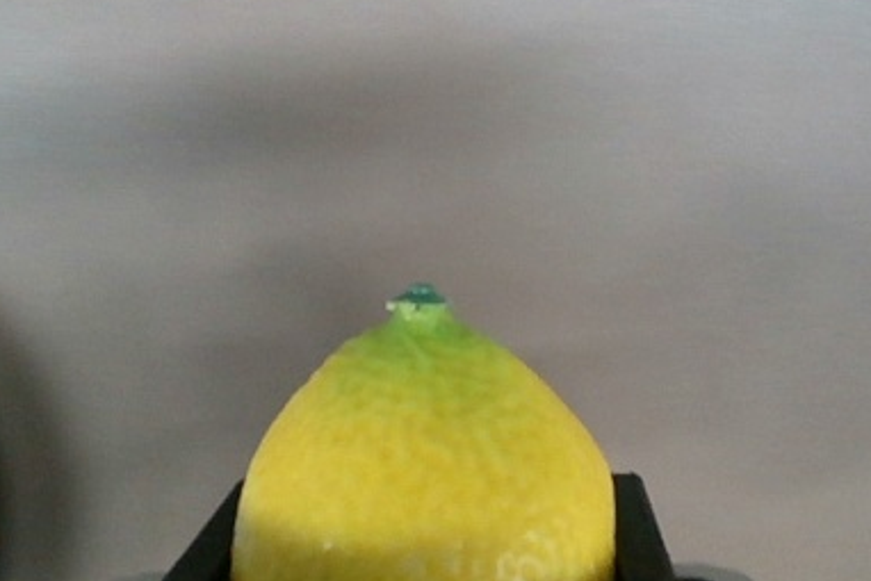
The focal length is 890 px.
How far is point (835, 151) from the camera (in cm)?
23.3
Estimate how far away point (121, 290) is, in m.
0.249
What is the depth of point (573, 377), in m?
0.248
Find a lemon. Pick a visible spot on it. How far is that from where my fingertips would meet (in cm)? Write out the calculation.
Where the fingertips would meet: pixel (437, 509), depth ~ 16.4 cm
Lemon: pixel (422, 543), depth ~ 11.0 cm
Forward = object depth - fingertip depth = 11.0 - 16.4 = -5.4 cm
Right of the fingertips ~ 0.2 cm
Down from the fingertips ~ -1.5 cm
Total distance = sqrt(forward**2 + right**2 + down**2) = sqrt((-5.4)**2 + 0.2**2 + (-1.5)**2) = 5.6 cm
